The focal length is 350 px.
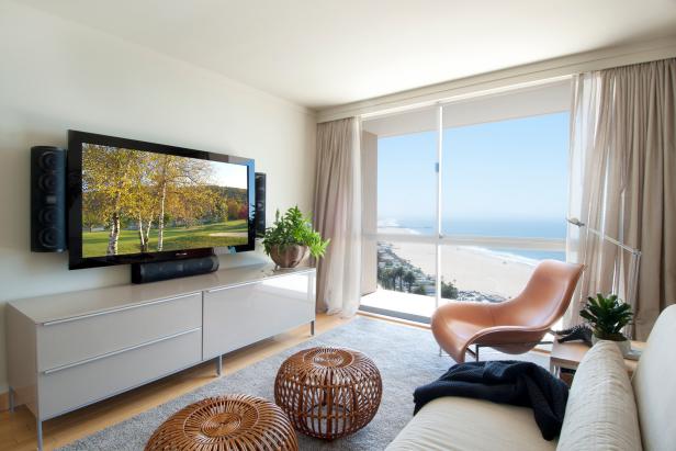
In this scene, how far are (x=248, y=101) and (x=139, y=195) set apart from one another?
1578 millimetres

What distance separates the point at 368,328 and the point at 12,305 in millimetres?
2812

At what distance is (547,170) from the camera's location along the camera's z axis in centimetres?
325

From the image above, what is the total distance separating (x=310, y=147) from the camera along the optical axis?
4453 millimetres

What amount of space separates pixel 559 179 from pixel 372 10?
222cm

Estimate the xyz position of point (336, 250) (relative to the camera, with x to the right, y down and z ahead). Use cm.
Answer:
(-2, 30, 426)

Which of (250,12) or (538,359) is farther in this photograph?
(538,359)

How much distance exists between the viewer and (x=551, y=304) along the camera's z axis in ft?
8.25

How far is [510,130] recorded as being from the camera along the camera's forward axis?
346 cm

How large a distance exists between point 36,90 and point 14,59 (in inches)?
7.3

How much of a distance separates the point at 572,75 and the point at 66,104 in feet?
12.5

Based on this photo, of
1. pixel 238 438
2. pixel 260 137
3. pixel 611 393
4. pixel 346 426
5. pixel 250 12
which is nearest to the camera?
pixel 611 393

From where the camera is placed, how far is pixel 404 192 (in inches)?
161

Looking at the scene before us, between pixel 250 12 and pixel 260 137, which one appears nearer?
pixel 250 12

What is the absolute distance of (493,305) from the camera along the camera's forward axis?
286 centimetres

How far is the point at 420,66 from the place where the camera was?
310 centimetres

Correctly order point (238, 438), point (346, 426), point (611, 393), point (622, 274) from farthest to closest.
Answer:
1. point (622, 274)
2. point (346, 426)
3. point (238, 438)
4. point (611, 393)

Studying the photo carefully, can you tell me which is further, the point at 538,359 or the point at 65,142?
the point at 538,359

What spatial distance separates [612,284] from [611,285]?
0.05 feet

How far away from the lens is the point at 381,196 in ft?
14.1

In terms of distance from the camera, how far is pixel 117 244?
2.47 m

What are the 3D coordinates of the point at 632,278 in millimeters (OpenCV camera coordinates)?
(1982, 354, 2383)

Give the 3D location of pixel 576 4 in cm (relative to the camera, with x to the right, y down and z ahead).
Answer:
(147, -136, 219)
